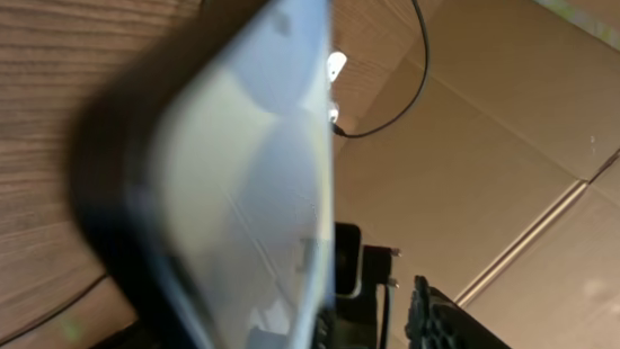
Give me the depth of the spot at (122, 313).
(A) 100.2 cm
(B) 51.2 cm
B

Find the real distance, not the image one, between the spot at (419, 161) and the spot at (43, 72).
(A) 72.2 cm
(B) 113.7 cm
A

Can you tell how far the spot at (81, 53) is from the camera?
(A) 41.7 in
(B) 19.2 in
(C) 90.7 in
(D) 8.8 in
D

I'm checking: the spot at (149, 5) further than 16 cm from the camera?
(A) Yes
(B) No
A

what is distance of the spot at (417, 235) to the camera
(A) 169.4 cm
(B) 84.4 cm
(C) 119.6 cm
B

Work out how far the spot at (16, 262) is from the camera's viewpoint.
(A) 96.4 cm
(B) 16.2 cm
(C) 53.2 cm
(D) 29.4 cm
D

